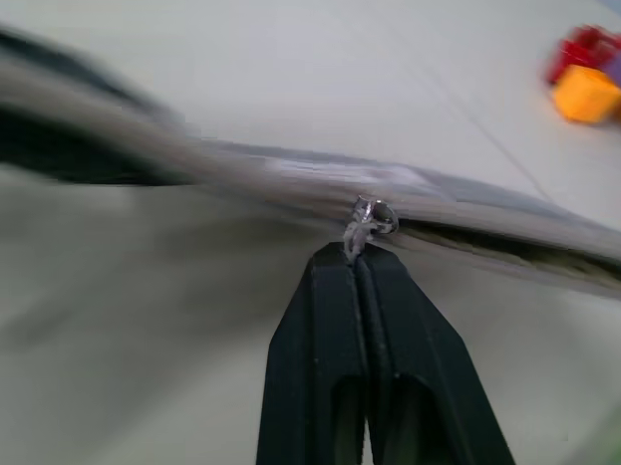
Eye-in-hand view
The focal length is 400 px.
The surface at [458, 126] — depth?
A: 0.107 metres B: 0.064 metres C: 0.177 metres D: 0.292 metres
D
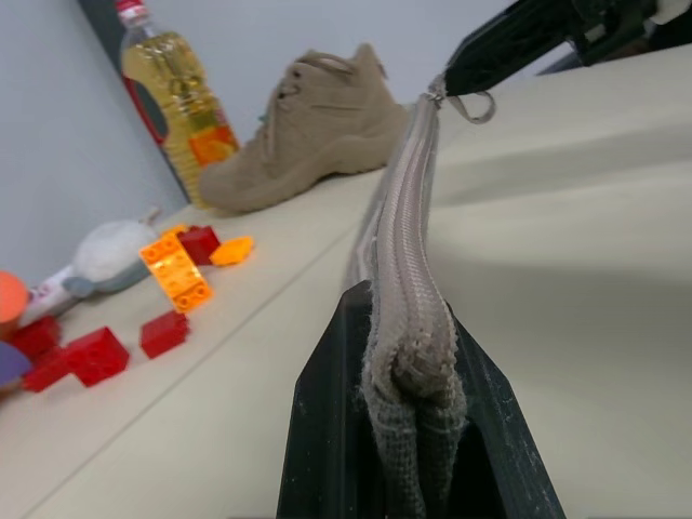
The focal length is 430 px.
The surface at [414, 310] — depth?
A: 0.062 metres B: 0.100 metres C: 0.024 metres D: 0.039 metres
A
